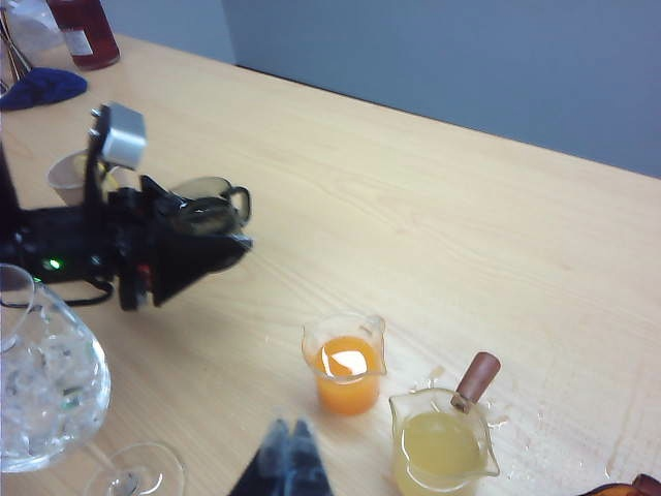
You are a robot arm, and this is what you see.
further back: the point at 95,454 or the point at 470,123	The point at 470,123.
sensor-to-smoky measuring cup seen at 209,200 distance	0.381 meters.
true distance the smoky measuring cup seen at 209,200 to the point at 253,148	0.307 meters.
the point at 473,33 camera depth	1.588 meters.
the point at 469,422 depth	0.326 meters.
